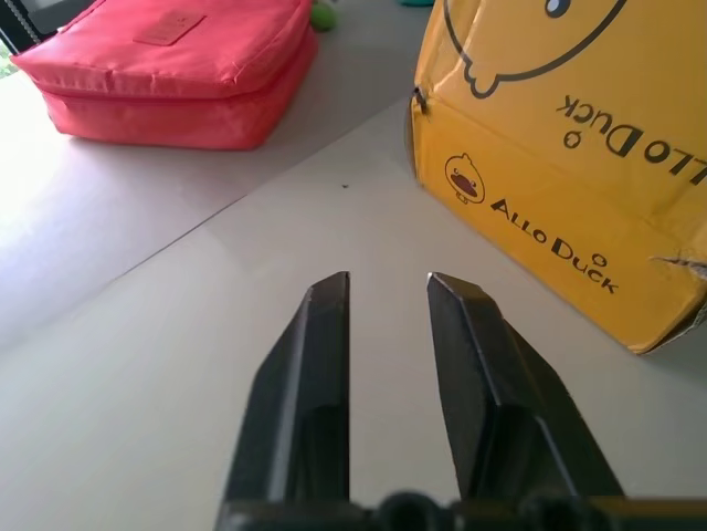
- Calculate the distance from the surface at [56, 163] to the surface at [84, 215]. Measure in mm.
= 81
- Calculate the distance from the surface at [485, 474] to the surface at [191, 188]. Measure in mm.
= 307
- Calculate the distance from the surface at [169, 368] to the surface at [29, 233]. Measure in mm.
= 169
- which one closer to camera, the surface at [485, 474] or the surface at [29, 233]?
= surface at [485, 474]
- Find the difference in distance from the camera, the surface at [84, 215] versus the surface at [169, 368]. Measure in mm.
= 78
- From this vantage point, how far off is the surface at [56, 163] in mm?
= 356
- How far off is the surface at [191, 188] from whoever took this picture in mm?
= 325
